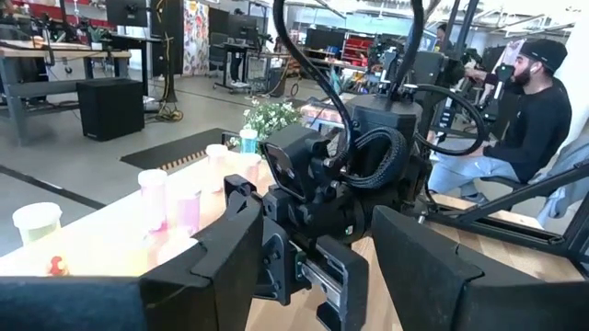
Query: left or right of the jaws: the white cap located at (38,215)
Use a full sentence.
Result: To grasp the white cap located at (38,215), the jaws have to slide left.
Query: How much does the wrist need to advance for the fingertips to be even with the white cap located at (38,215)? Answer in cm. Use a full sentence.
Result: Looking down the gripper's axis, the fingertips are behind the white cap located at (38,215) by 9.5 centimetres.
